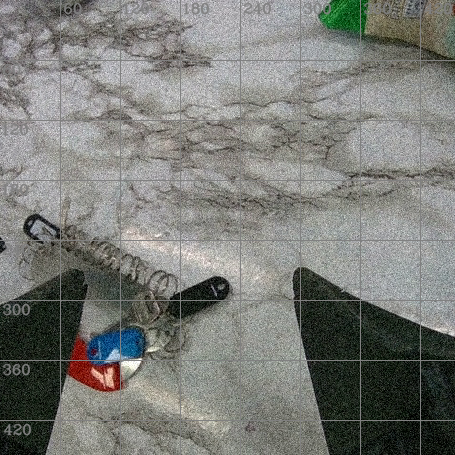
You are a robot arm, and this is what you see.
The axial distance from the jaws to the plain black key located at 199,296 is 60 millimetres.
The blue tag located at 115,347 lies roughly 161 millimetres from the fingertips.
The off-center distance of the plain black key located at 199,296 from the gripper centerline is 5 millimetres to the right.
